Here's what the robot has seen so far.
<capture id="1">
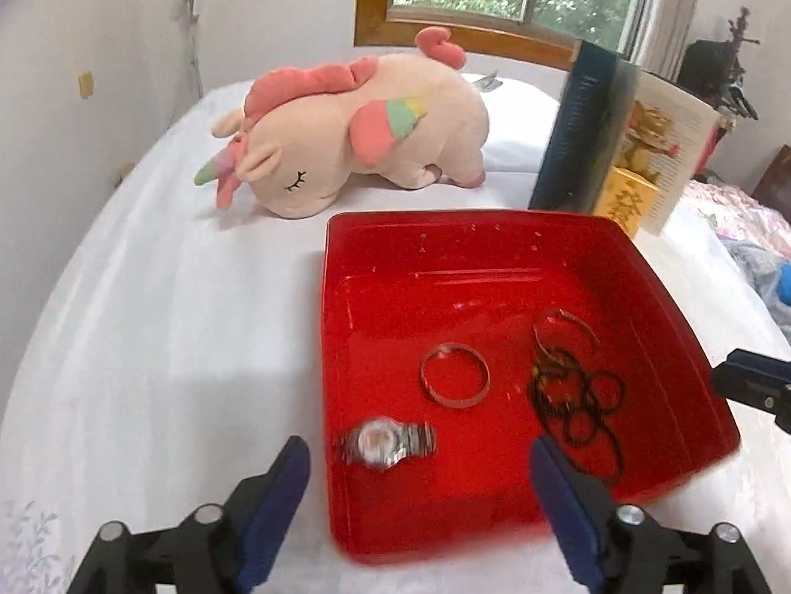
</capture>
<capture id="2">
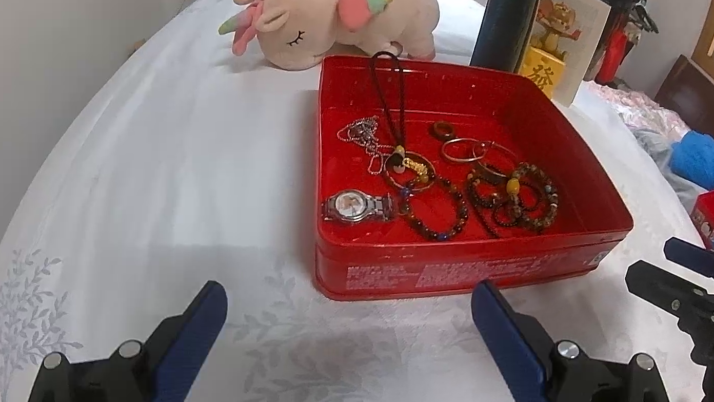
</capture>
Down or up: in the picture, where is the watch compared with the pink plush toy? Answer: down
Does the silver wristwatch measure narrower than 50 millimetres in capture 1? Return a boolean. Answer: true
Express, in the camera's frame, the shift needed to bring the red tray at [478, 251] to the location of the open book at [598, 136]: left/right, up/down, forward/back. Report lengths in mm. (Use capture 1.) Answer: 130 to the right, then 132 up, then 8 back
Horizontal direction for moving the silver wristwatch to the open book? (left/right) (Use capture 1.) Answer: right
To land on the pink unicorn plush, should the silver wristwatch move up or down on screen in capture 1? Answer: up
